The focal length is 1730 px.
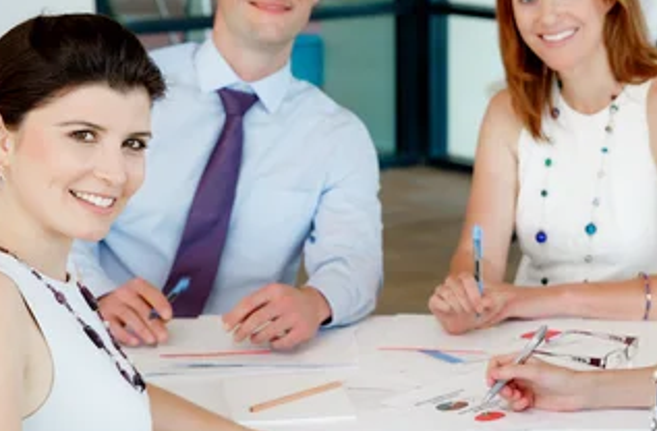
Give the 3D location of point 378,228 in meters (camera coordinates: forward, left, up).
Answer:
(3.29, -0.09, -0.03)

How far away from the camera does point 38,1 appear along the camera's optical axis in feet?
22.9

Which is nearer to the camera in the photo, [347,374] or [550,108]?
[347,374]

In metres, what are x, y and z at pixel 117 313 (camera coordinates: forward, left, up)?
(2.73, 0.33, -0.15)

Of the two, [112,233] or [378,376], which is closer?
[378,376]

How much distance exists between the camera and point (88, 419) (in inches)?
79.0

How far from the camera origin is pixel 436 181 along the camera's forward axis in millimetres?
7979

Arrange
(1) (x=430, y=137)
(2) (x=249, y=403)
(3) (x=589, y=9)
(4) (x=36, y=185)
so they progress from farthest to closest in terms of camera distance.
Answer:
(1) (x=430, y=137) > (3) (x=589, y=9) > (2) (x=249, y=403) > (4) (x=36, y=185)

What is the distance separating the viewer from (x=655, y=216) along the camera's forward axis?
10.6ft

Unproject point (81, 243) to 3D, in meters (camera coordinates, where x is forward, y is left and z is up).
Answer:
(3.16, 0.44, -0.05)

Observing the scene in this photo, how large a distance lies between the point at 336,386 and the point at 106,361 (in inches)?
21.1

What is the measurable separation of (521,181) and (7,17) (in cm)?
404

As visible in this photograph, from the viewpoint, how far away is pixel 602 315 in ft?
9.51

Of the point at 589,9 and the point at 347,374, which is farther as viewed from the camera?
the point at 589,9

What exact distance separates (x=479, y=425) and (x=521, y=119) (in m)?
1.12

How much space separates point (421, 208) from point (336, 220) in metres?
4.15

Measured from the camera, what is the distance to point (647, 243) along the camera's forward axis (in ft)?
10.6

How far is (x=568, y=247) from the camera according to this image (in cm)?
326

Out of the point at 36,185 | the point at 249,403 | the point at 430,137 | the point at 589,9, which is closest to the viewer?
the point at 36,185

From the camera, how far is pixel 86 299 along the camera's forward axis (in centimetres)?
221

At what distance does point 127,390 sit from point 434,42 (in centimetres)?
629

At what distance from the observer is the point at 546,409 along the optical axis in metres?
2.41

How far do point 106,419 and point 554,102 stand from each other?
155 cm
